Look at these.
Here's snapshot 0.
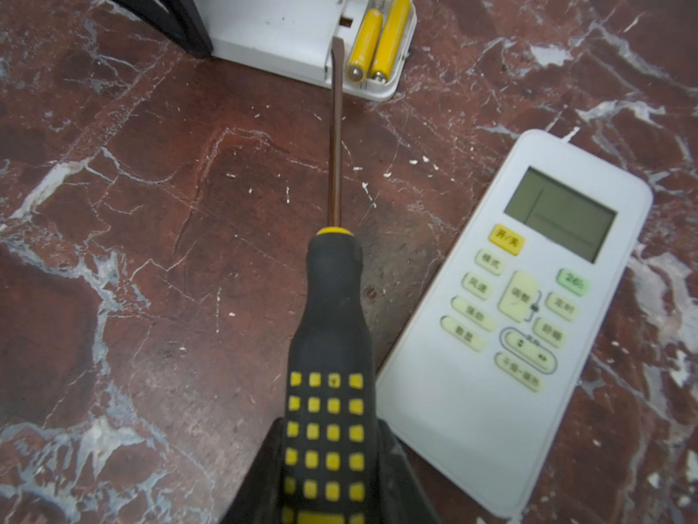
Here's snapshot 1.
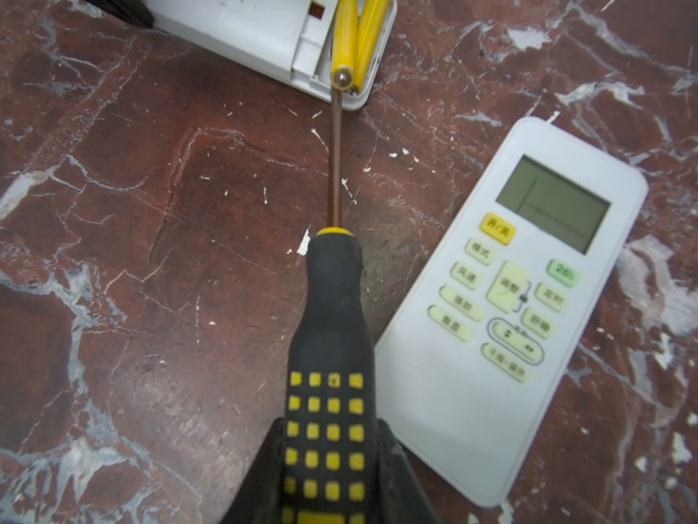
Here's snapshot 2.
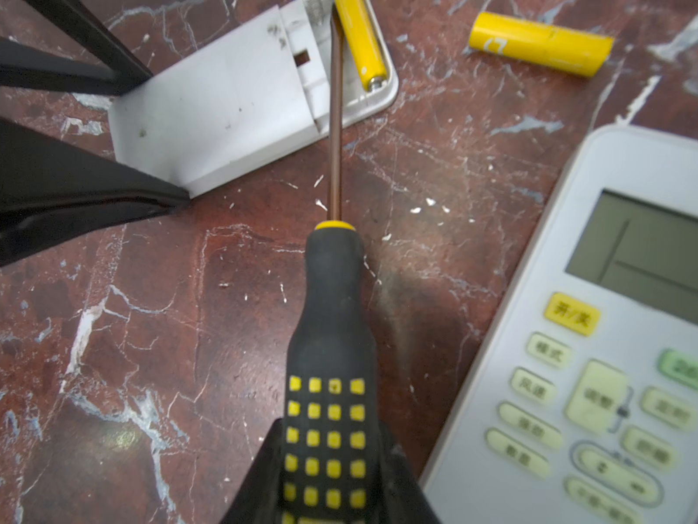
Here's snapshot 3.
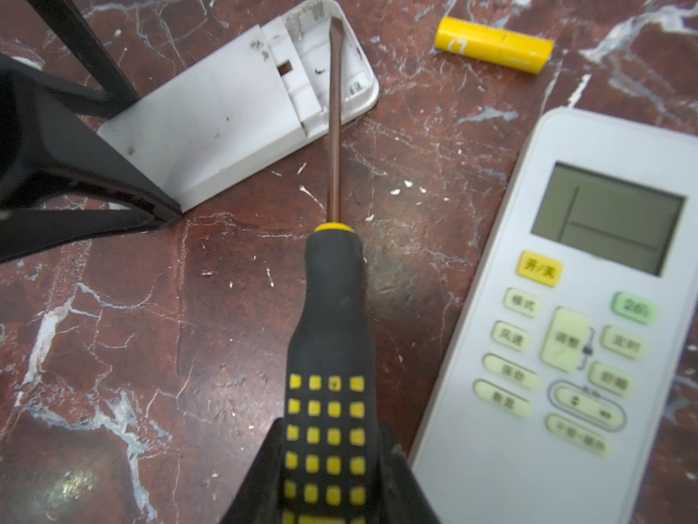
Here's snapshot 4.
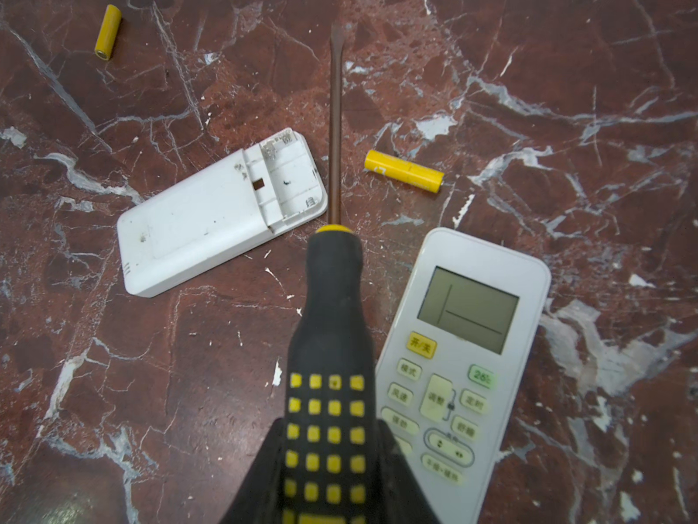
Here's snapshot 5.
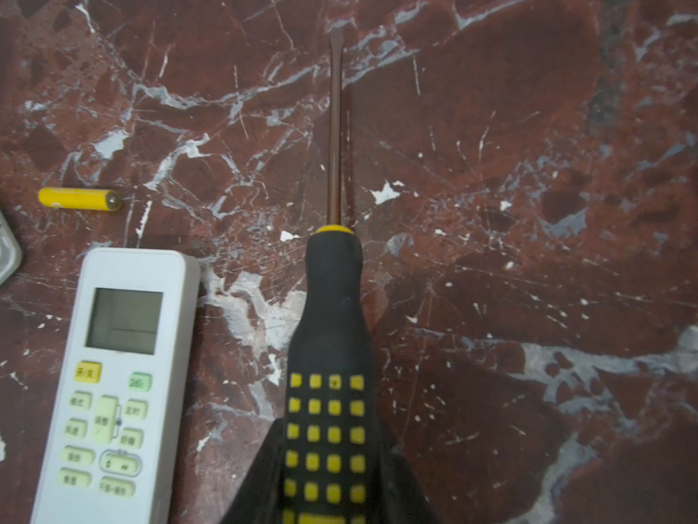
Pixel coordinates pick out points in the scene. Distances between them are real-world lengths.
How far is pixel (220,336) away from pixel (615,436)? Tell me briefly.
Roughly 162 mm in a straight line.
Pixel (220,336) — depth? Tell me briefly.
Estimated at 135 mm.
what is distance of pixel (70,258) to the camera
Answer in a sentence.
The camera is 149 mm from pixel (70,258).
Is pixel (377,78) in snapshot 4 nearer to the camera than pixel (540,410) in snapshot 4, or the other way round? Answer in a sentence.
Pixel (540,410) in snapshot 4 is closer to the camera.
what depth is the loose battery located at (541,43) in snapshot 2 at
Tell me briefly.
Close to 106 mm.
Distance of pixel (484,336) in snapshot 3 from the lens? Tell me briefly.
Close to 98 mm.
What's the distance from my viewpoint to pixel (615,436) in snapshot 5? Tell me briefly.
118 mm from the camera.
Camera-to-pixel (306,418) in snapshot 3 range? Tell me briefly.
Estimated at 66 mm.
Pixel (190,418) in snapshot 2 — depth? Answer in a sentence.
The depth is 129 mm.
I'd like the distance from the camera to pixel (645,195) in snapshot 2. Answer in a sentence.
Pixel (645,195) in snapshot 2 sits about 88 mm away.
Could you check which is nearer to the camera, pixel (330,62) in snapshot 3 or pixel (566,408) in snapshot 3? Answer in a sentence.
Pixel (566,408) in snapshot 3 is closer.
